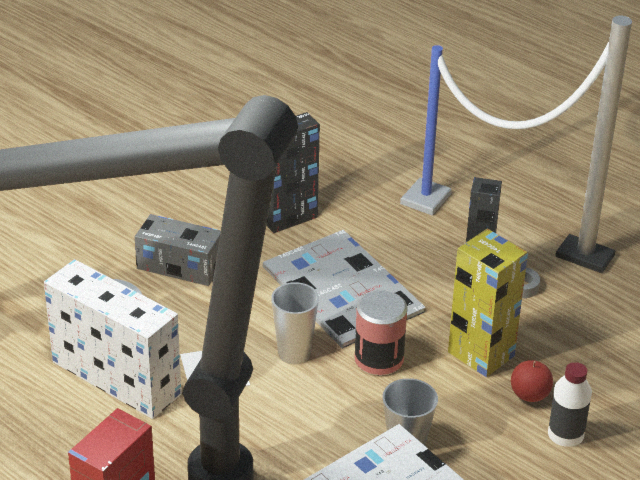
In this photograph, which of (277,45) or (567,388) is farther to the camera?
(277,45)

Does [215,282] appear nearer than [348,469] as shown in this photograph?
Yes

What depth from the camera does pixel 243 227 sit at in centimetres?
192.6

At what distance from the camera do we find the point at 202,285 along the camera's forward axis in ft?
8.445

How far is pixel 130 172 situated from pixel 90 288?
1.346 feet

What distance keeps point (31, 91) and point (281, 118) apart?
48.77 inches

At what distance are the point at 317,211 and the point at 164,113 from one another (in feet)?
1.335

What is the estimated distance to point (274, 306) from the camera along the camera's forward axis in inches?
93.44

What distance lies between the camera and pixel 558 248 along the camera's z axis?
8.667 ft

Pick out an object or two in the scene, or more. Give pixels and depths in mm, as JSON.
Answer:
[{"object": "can", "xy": [380, 332], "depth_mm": 2363}]

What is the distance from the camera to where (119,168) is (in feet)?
6.405

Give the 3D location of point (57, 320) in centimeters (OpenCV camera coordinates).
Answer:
(-38.0, 11.7, 236.2)

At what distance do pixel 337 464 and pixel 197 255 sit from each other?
51.0 cm

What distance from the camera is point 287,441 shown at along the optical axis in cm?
231.4

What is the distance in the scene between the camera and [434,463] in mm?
2172

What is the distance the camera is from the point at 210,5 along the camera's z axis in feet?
10.623

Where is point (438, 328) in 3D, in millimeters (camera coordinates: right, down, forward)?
(182, 136, 2506)

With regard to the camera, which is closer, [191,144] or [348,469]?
[191,144]
